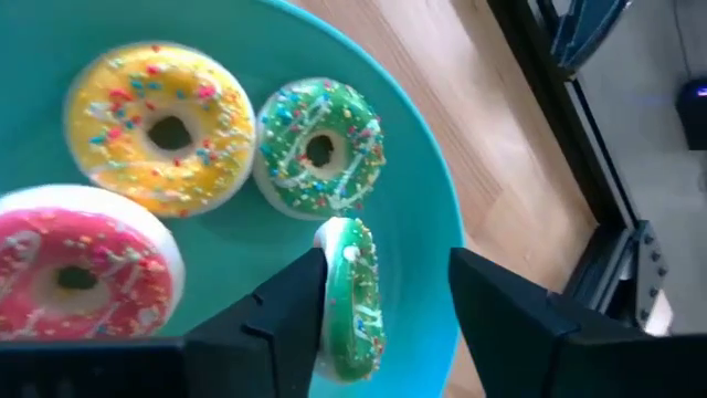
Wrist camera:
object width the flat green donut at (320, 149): 0.043 m
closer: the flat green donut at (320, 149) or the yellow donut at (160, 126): the yellow donut
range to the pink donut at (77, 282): 0.083 m
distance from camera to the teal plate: 0.083 m
